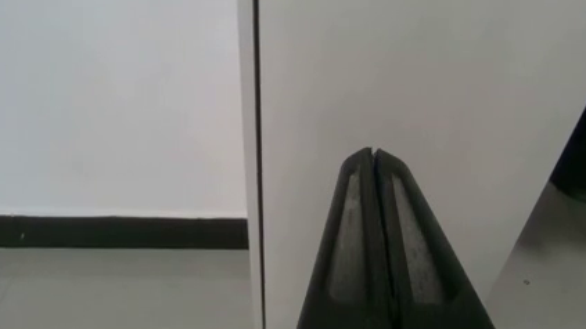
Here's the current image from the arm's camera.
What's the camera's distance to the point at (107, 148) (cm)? About 72.4 cm.
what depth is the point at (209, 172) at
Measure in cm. About 75.0 cm.
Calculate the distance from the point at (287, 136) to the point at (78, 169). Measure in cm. About 53.3 cm.
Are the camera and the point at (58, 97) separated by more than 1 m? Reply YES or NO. NO.
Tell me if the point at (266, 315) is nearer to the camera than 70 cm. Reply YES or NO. YES.
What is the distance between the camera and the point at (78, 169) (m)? About 0.750 m.
